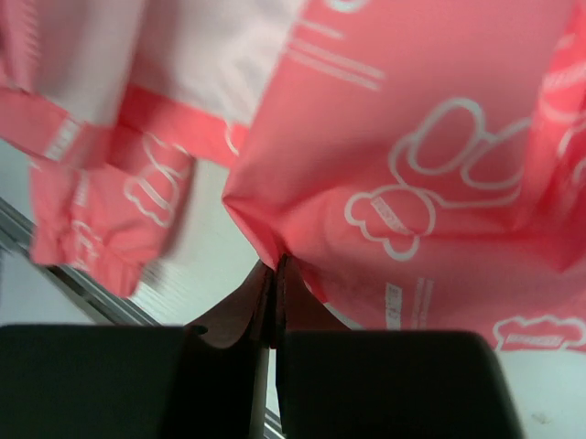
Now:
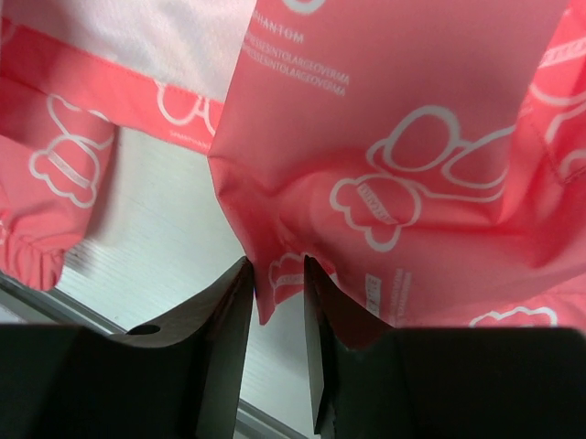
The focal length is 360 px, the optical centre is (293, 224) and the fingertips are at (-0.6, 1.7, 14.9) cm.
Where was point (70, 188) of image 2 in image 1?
[153, 209]
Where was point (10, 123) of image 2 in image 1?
[116, 157]
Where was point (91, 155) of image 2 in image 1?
[172, 181]
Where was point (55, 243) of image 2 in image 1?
[136, 256]
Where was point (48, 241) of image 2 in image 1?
[130, 254]
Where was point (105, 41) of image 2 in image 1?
[191, 92]
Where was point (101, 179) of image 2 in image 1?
[178, 203]
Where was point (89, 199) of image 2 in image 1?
[167, 219]
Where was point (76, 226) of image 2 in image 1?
[154, 242]
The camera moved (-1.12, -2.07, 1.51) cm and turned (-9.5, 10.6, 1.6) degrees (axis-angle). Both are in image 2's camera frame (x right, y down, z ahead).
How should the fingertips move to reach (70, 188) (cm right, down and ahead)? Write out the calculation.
Match in image 1: (153, 209)
Lens distortion: small
Corrected for the turn = (153, 209) rotated by (9.5, -10.6, -1.6) degrees = (64, 149)
Shift in y = 149 - 188 = -39 px
Pixels from centre = 149 - 224 = -75 px
Depth = (focal length * move down - pixels from centre * move ahead) / shift = (360 * (-2.07) - (-75) * 1.51) / (-39) = (-745.2 - (-113.25)) / (-39) = -631.95 / (-39) = 16.2 cm
Right of the camera: about -10.2 cm
Down from the camera: about -1.6 cm
Offset = (right, down, depth) - fingertips = (-10.2, -1.6, 16.2) - (-0.6, 1.7, 14.9) = (-9.6, -3.3, 1.3) cm
Between the fingers? no
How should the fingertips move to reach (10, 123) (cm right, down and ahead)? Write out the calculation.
Match in image 1: (116, 157)
Lens distortion: small
Corrected for the turn = (116, 157) rotated by (9.5, -10.6, -1.6) degrees = (9, 87)
Shift in y = 87 - 123 = -36 px
Pixels from centre = 87 - 224 = -137 px
Depth = (focal length * move down - pixels from centre * move ahead) / shift = (360 * (-2.07) - (-137) * 1.51) / (-36) = (-745.2 - (-206.87)) / (-36) = -538.33 / (-36) = 15.0 cm
Right of the camera: about -12.0 cm
Down from the camera: about -4.3 cm
Offset = (right, down, depth) - fingertips = (-12.0, -4.3, 15.0) - (-0.6, 1.7, 14.9) = (-11.4, -6.0, 0.1) cm
Between the fingers? no
